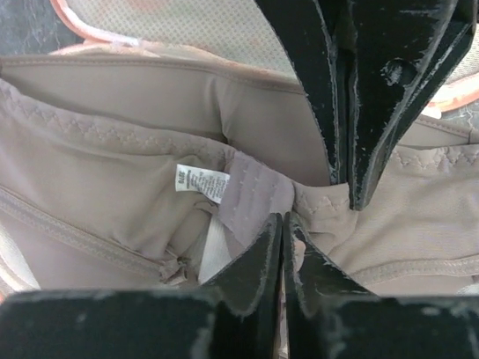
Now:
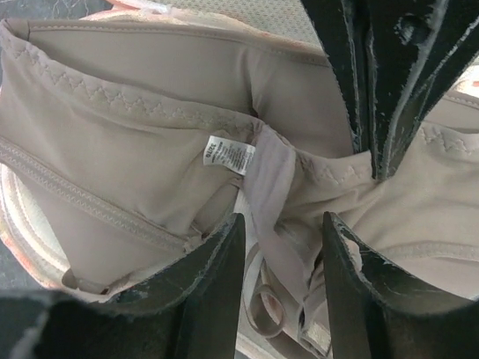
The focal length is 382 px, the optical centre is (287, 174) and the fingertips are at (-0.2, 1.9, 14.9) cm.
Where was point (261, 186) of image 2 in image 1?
[241, 212]
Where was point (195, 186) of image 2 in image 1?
[167, 211]
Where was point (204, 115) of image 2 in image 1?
[177, 142]
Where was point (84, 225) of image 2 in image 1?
[58, 255]
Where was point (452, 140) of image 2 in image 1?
[408, 157]
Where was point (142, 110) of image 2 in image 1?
[115, 139]
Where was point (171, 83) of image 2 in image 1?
[142, 112]
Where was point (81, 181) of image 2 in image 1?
[55, 211]
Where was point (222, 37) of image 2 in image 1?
[191, 67]
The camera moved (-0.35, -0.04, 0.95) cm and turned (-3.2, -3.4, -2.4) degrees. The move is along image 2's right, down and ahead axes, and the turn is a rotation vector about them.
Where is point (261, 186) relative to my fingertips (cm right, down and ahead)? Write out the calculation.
In image 1: (241, 212)
Lens distortion: small
Corrected for the turn = (241, 212) rotated by (3.2, 3.4, 2.4) degrees = (263, 189)
Shift in y = 189 − 186 = 3 px, too small to triangulate
Estimated depth ≈ 16.6 cm
Right of the camera = (x − centre x) × depth ÷ focal length = (261 − 287) × 16.6 ÷ 382 = -1.1 cm
Down from the camera = (y − centre y) × depth ÷ focal length = (186 − 174) × 16.6 ÷ 382 = 0.5 cm
Offset = (right, down, depth) − fingertips = (-1.1, 0.5, 16.6) − (-0.2, 1.9, 14.9) = (-0.9, -1.4, 1.7) cm
Would closing now pinch that exact spot? no
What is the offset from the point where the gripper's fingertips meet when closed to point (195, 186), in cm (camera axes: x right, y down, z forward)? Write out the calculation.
In image 1: (167, 211)
Lens distortion: small
Corrected for the turn = (167, 211) rotated by (3.2, 3.4, 2.4) degrees = (191, 185)
Shift in x = 191 − 195 = -4 px, too small to triangulate
Estimated depth ≈ 17.7 cm
Right of the camera = (x − centre x) × depth ÷ focal length = (195 − 287) × 17.7 ÷ 382 = -4.3 cm
Down from the camera = (y − centre y) × depth ÷ focal length = (186 − 174) × 17.7 ÷ 382 = 0.6 cm
Offset = (right, down, depth) − fingertips = (-4.3, 0.6, 17.7) − (-0.2, 1.9, 14.9) = (-4.1, -1.3, 2.8) cm
Would closing now pinch that exact spot? no
